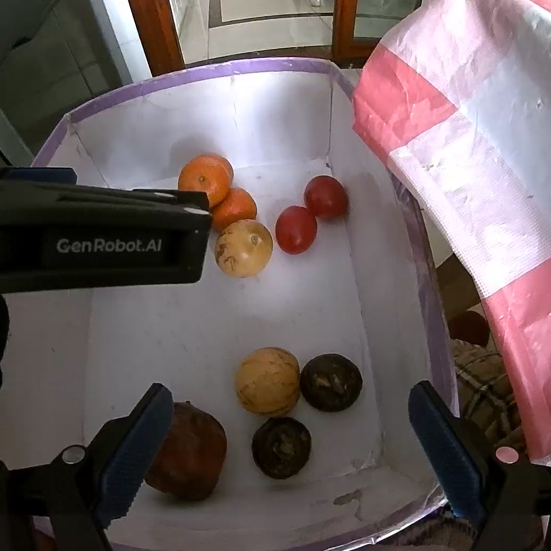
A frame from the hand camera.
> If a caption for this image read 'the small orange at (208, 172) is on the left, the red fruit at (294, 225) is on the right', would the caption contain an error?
no
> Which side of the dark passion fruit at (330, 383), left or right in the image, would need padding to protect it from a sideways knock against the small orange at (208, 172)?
left
